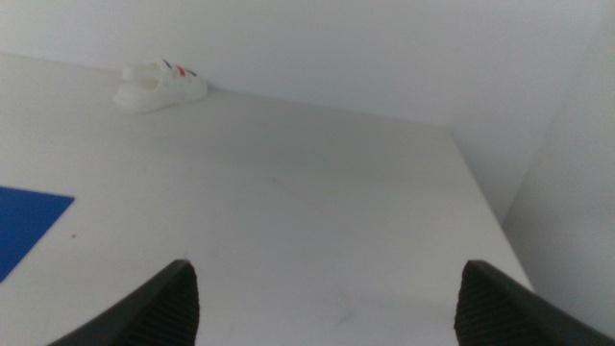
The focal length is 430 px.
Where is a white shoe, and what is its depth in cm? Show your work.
Pixel: (160, 86)
Edge pixels: (116, 93), (196, 76)
Apparent size = sqrt((196 - 116)^2 + (93 - 76)^2) = 82 px
Real size ≈ 10.3 cm
Depth = focal length * real size / apparent size = 430 * 10.3 / 82 = 54.0 cm
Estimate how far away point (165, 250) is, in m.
0.332
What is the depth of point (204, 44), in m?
0.601
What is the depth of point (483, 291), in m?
0.103
